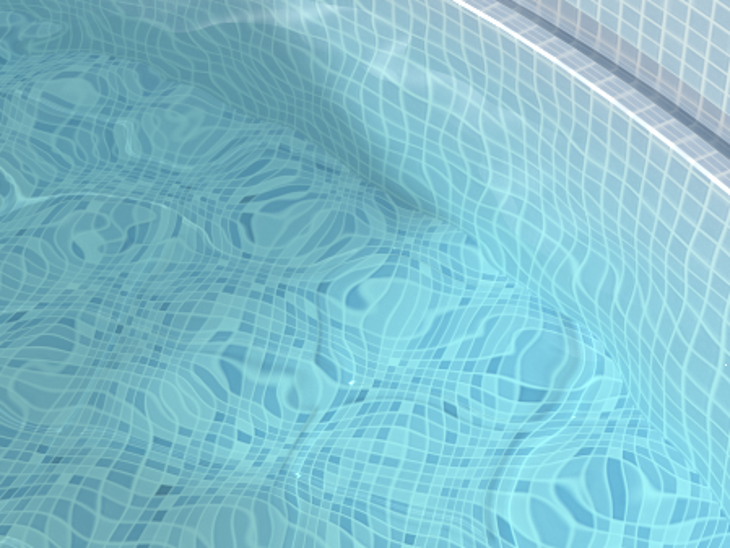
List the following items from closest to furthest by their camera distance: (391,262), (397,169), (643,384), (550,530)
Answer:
(550,530)
(643,384)
(391,262)
(397,169)

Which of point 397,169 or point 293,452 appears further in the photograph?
point 397,169

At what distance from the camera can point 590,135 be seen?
2269mm

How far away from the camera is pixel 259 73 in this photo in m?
2.42

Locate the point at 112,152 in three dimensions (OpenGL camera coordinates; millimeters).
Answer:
(-400, 193, -2271)

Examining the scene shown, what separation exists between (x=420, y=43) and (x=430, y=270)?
22.9 inches

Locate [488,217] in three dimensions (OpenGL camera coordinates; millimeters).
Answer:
(182, 85, -2132)

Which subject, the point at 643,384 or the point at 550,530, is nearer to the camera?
the point at 550,530

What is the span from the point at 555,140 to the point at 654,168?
16cm

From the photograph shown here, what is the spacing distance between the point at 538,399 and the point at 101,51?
1070 millimetres

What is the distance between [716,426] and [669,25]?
24.8 inches

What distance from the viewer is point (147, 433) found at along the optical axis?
1.84 metres

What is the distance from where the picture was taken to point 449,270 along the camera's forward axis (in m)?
2.05

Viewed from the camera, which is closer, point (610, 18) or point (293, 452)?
point (293, 452)

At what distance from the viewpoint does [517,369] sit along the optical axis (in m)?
1.90

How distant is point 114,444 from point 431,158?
71 centimetres

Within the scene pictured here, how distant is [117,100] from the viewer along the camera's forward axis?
2375 millimetres

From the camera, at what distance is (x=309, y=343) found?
1.95m

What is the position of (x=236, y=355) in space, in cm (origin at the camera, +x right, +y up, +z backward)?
(-17, -11, -194)

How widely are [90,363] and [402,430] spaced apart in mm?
432

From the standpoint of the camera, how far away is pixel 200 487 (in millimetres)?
1776

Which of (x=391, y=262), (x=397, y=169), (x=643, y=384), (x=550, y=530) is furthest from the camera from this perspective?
(x=397, y=169)

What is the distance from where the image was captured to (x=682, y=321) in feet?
6.44
